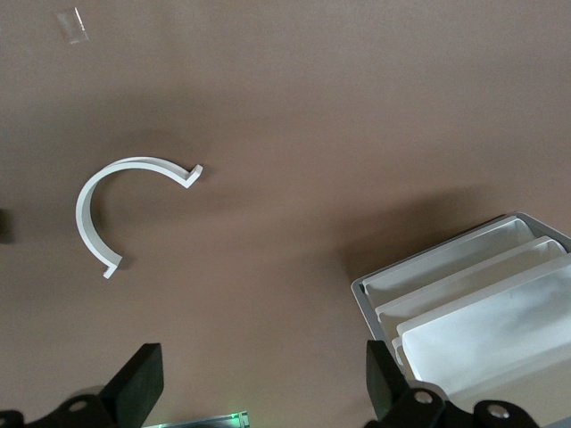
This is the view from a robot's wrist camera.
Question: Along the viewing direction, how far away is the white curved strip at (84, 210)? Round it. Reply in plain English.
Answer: Maybe 17 in.

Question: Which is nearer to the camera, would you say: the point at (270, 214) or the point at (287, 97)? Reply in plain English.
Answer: Should be the point at (287, 97).

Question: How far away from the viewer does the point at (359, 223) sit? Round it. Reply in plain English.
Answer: I'd estimate 20 in.

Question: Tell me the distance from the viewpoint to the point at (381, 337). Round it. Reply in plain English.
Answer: It's 17 in away.

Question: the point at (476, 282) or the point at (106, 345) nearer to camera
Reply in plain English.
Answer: I'd say the point at (476, 282).

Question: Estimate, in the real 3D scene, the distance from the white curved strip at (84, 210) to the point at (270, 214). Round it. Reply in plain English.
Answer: Somewhere around 9 in.

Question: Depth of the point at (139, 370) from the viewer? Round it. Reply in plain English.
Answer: The camera is 5 in from the point at (139, 370).

